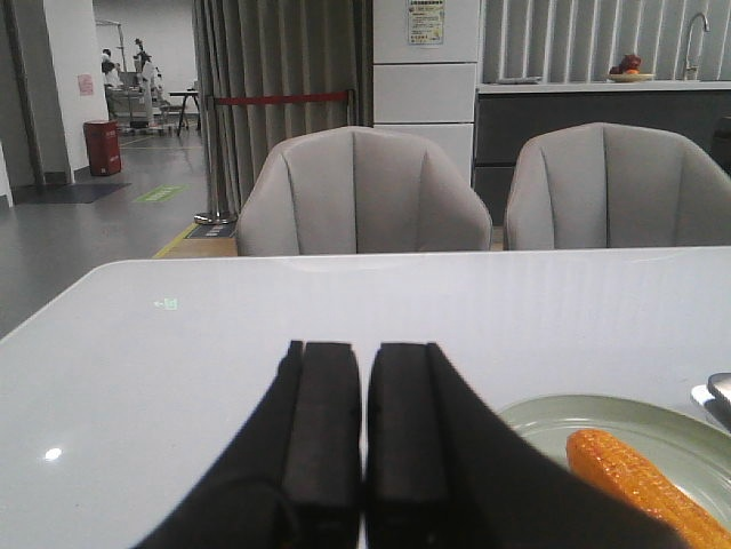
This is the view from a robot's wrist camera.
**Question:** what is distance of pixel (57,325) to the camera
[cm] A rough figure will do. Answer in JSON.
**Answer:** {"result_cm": 67}

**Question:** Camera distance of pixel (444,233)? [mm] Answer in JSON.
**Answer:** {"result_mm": 1115}

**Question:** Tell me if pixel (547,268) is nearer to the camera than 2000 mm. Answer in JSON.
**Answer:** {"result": true}

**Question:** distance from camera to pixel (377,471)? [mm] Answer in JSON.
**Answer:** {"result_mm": 78}

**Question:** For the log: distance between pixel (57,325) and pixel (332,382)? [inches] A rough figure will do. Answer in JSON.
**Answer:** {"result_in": 27}

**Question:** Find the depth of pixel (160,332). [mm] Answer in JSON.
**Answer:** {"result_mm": 644}

